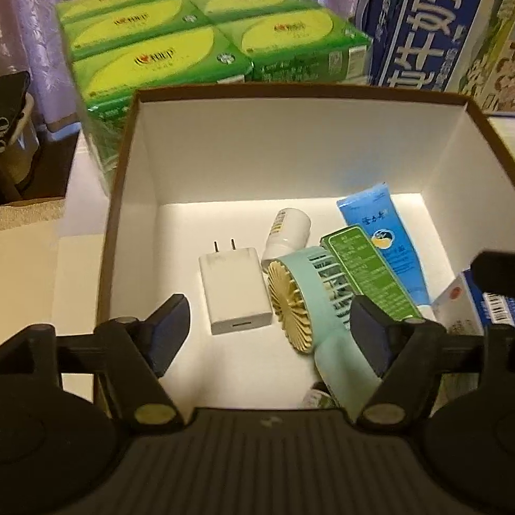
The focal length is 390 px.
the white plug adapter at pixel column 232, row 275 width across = 0.04 m
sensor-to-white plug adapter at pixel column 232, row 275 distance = 0.26 m
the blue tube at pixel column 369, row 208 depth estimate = 0.32 m
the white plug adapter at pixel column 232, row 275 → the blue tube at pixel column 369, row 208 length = 0.14 m
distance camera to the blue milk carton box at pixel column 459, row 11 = 0.32 m
